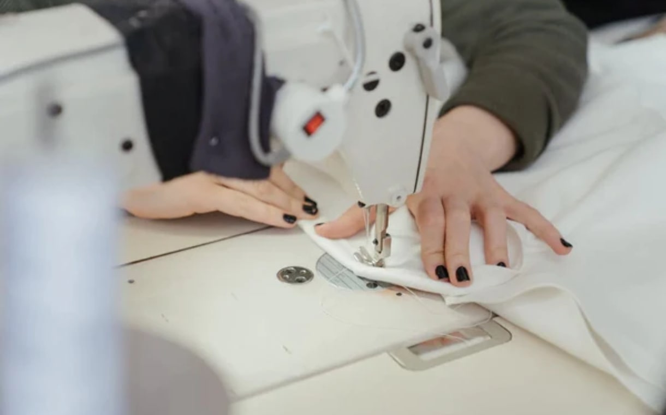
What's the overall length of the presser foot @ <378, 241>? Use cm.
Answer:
3.8 cm.
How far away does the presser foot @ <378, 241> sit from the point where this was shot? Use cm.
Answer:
74.4 cm.
